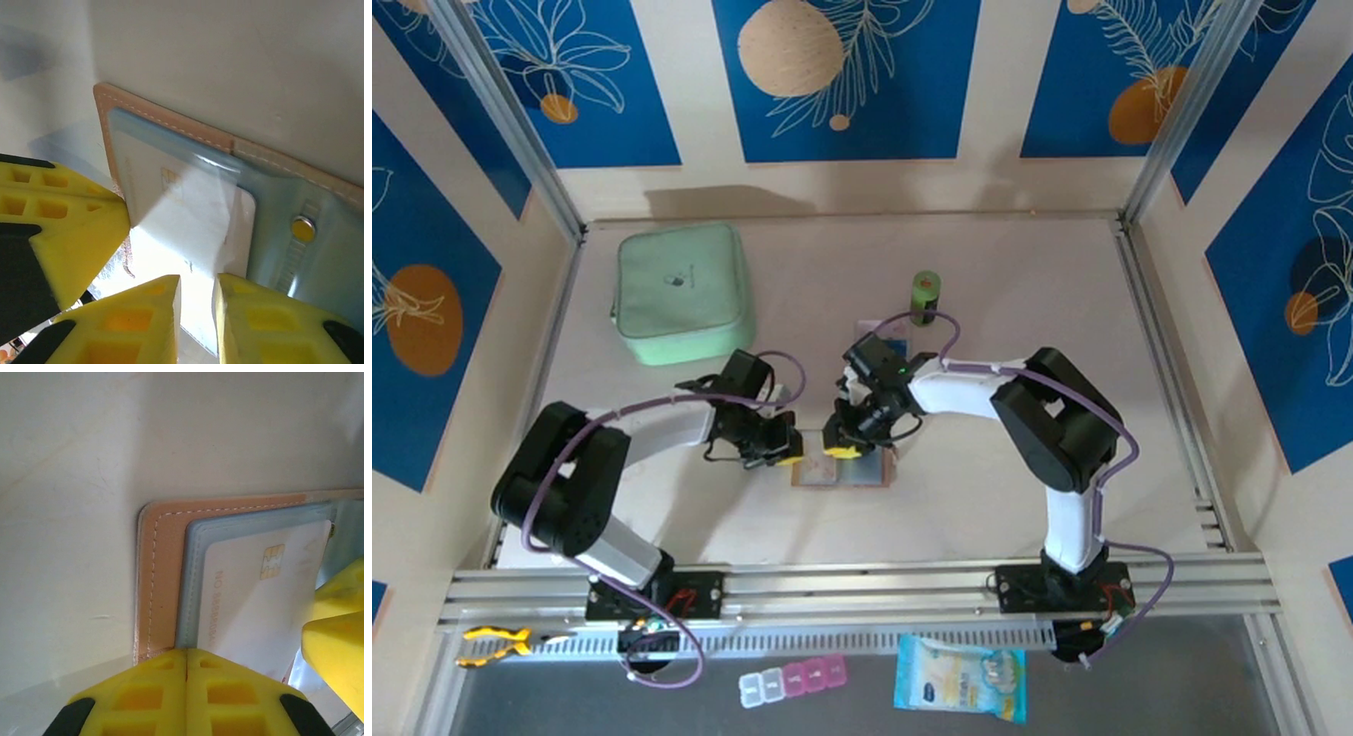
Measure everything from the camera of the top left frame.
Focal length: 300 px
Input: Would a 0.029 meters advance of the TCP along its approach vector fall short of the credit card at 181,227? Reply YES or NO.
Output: NO
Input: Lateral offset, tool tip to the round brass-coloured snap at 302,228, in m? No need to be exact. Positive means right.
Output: 0.02
